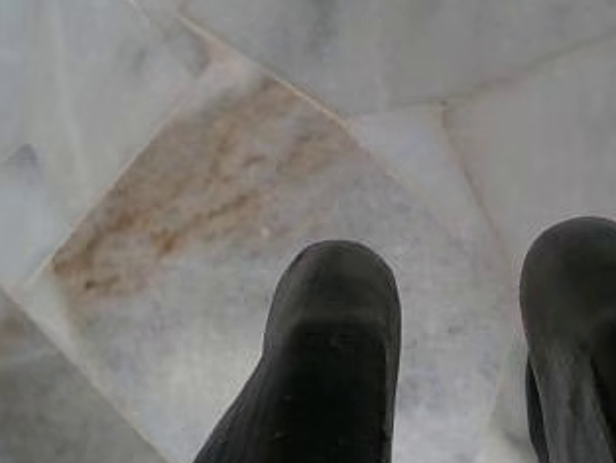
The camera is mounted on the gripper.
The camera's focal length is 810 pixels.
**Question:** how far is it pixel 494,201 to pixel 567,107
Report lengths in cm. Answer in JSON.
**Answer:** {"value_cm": 9}

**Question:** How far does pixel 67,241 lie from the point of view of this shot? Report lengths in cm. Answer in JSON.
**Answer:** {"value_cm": 71}

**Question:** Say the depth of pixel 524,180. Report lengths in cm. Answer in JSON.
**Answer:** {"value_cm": 62}

